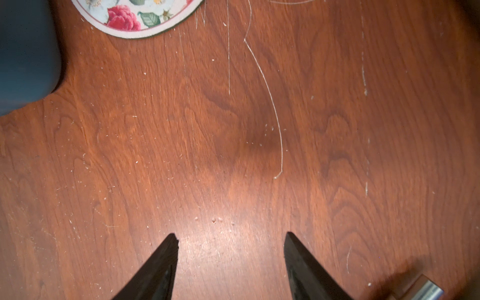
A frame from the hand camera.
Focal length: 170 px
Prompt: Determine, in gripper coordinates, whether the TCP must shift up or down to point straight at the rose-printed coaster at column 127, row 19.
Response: up

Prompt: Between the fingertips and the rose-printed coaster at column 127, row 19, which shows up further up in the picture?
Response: the rose-printed coaster at column 127, row 19

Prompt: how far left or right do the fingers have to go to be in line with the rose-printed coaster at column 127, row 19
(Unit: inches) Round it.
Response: left 4

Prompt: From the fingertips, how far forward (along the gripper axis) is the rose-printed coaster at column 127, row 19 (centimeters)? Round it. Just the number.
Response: 13

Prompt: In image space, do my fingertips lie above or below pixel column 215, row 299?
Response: above

